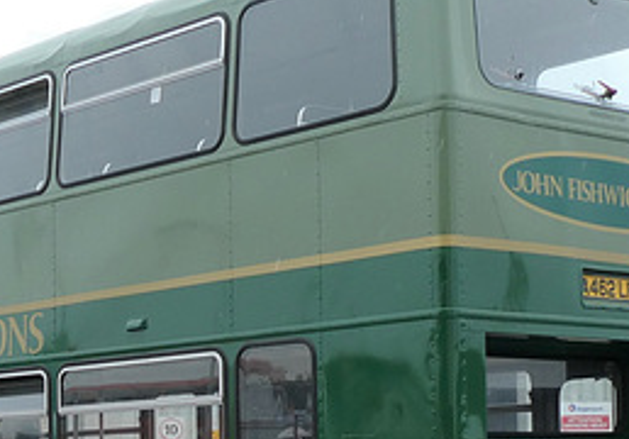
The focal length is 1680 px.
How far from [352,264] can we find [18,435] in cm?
309

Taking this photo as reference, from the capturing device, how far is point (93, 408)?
383 inches

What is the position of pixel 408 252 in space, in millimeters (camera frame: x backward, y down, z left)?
(-7999, 157, -443)

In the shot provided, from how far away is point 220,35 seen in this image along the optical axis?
9.22 m

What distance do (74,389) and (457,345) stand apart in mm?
2959

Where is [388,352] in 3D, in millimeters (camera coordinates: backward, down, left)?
(-8000, 632, -354)

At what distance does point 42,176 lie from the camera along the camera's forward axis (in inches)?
406

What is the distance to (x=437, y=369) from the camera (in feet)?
25.5

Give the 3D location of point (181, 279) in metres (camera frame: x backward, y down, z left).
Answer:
(-9.17, 0.33, 0.73)

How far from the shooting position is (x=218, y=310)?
893 centimetres

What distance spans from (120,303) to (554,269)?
103 inches

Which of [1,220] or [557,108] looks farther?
[1,220]

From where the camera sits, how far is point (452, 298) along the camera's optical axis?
25.6 ft

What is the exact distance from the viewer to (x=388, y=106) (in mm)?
8173

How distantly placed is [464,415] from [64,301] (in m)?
3.15

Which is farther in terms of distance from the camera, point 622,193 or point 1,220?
point 1,220

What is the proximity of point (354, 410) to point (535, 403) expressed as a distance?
48.2 inches

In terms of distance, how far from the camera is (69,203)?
10030 millimetres

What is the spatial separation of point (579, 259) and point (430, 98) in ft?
3.83

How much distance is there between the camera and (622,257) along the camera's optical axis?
863 cm
